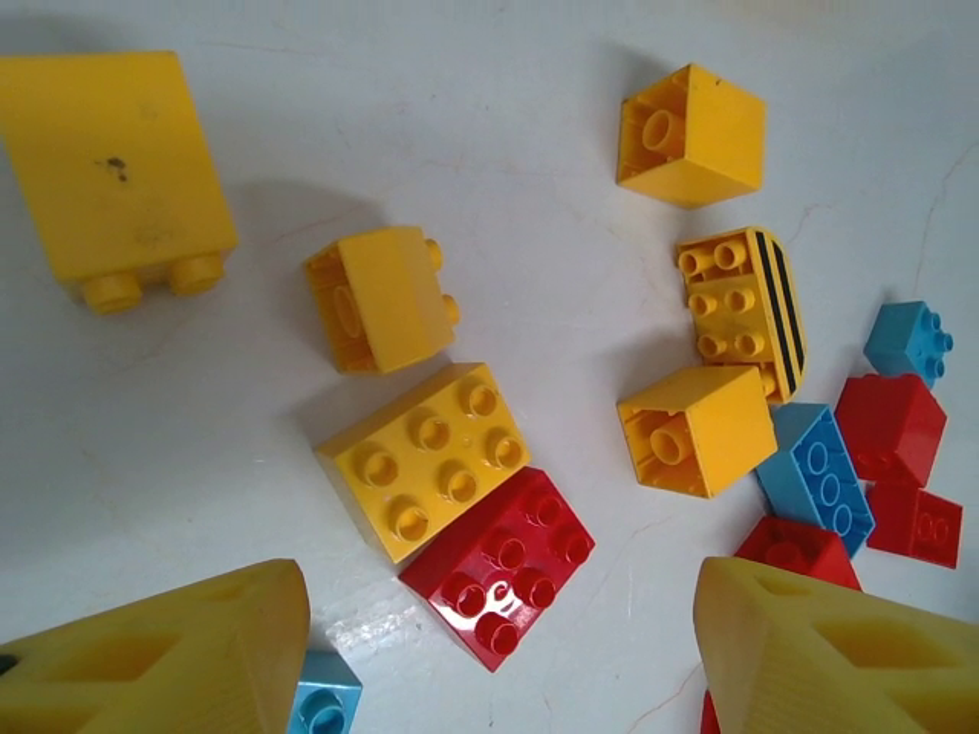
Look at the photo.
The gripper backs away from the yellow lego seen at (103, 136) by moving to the right.
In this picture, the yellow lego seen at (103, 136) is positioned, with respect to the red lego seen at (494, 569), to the left.
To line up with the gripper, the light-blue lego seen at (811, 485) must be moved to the left in this image.
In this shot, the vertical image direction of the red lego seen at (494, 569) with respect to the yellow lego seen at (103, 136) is down.
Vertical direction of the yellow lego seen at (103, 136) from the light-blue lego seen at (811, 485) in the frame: up
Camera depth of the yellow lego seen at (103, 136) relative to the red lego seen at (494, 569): closer.
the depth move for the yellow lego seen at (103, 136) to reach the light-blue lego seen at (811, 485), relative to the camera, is farther
